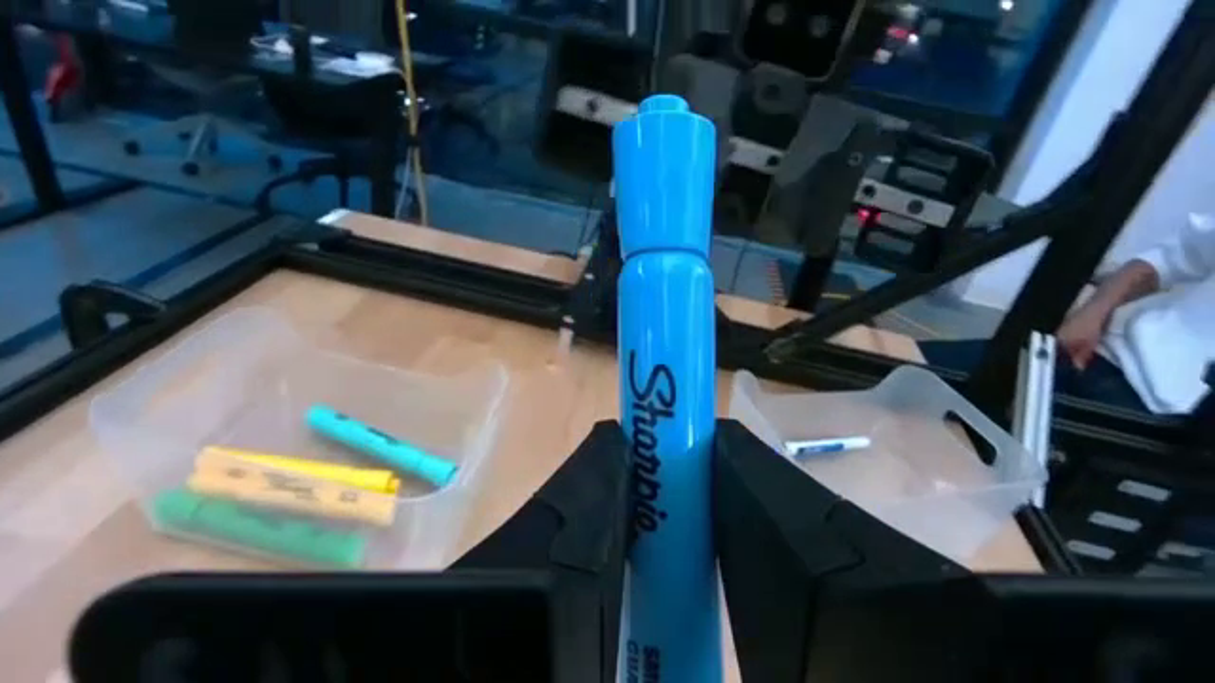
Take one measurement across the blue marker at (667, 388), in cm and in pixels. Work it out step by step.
Actual size ≈ 1.5 cm
Opposite edges: (619, 389), (714, 388)
Size in the image = √((714 - 619)² + (389 - 388)²) = 95 px
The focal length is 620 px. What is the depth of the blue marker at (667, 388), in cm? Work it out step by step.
Distance from the camera = focal length × actual size / size in the image = 620 × 1.5 / 95 = 9.8 cm
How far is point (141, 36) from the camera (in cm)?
180.4
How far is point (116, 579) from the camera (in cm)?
32.7
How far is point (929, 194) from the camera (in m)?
0.27
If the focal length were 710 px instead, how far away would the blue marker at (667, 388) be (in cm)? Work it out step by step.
Distance from the camera = focal length × actual size / size in the image = 710 × 1.5 / 95 = 11.2 cm
